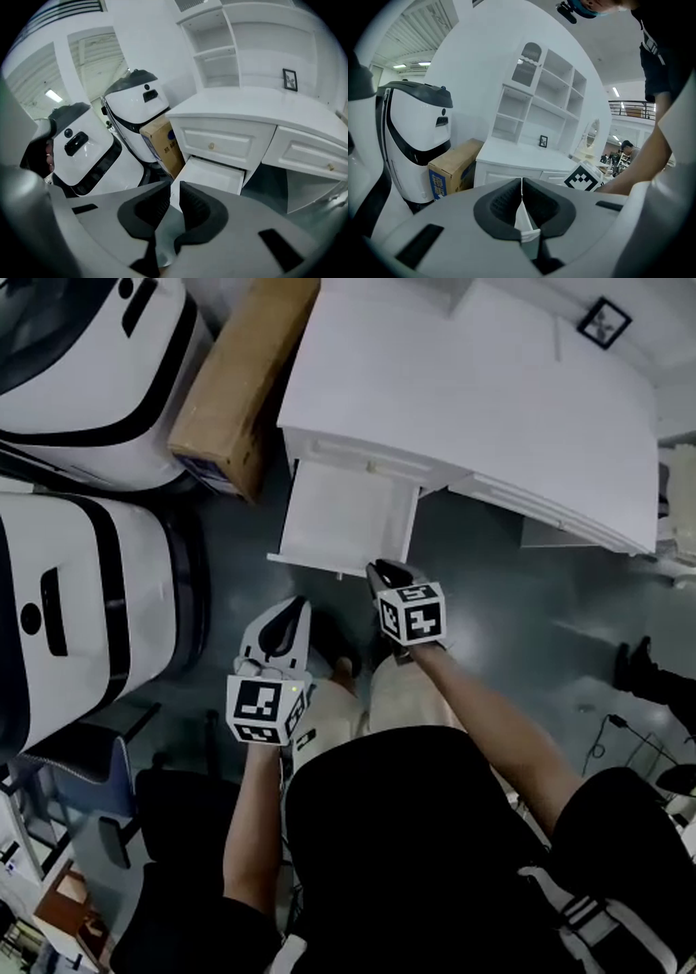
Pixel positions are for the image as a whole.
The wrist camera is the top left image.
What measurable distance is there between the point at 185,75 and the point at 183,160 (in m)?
0.884

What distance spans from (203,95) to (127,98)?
57.3 centimetres

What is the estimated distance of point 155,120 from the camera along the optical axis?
2.008ft

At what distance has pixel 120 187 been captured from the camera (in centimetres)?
56.0

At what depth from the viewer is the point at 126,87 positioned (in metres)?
0.553

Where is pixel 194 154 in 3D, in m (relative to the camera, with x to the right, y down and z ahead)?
(0.111, 0.082, 0.440)

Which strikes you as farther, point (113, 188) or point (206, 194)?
point (113, 188)

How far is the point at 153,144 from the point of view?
0.504m

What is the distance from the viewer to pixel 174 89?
0.979 meters

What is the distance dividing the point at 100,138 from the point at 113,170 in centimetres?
26.0

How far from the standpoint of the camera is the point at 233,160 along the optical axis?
0.306 meters

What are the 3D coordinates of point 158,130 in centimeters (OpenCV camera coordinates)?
(-9.1, -5.0, 48.4)

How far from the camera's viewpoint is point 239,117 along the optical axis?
207 mm

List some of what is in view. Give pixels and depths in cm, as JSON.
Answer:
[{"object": "cabinet door", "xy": [215, 173], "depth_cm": 43.8}]

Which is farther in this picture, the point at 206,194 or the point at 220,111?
the point at 220,111

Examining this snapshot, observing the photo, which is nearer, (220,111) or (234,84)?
(220,111)

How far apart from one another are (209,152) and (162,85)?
109.3cm

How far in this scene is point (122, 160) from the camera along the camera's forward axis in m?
0.627
